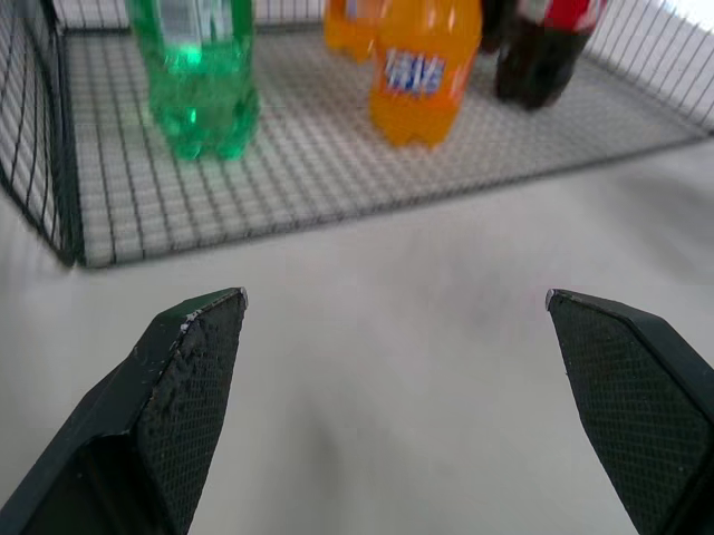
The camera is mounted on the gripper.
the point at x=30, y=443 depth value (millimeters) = 140
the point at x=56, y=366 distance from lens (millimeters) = 159
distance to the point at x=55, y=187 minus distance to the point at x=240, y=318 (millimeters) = 125
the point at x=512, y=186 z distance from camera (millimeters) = 281
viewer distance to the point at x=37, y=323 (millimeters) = 171
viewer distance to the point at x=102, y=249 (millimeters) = 202
